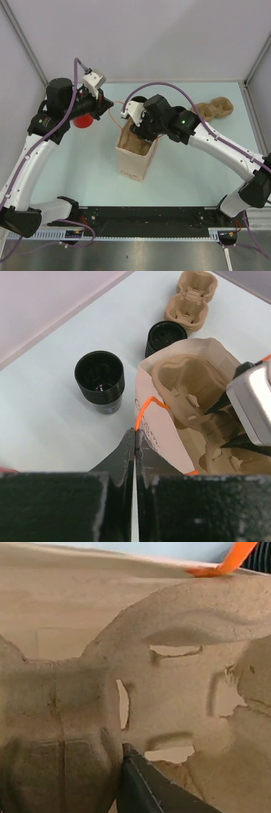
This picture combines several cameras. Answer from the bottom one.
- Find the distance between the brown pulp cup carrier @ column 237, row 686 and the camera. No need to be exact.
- 183 millimetres.
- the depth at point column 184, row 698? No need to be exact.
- 180 millimetres.
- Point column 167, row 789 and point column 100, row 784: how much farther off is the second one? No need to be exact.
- 31 millimetres.
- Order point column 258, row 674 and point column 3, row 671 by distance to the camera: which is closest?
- Point column 3, row 671.
